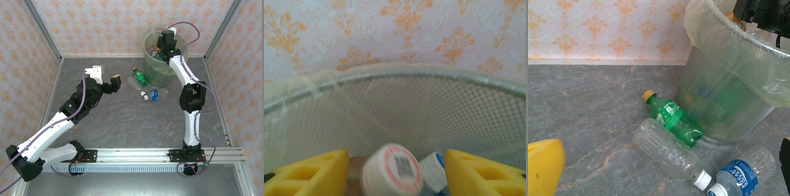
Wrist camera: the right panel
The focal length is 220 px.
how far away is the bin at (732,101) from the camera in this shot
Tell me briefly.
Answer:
16.0in or so.
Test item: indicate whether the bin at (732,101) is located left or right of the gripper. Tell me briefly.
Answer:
For the bin at (732,101), it's right.
